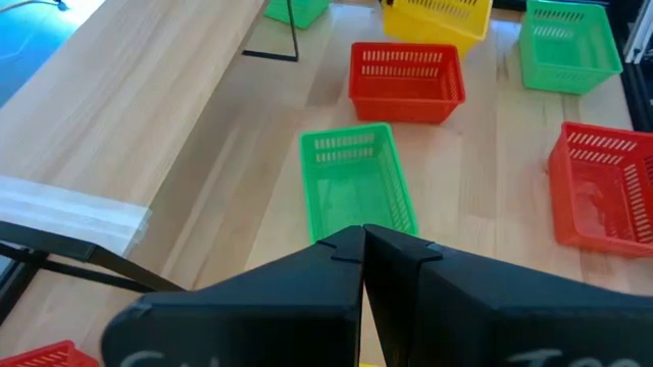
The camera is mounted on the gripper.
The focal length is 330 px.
In the comparison between the point at (623, 262) and the point at (40, 145), the closer to the camera is the point at (40, 145).
The point at (190, 227) lies at roughly 0.418m from the camera.
In this image, the depth of the point at (192, 56) is roughly 0.360m.
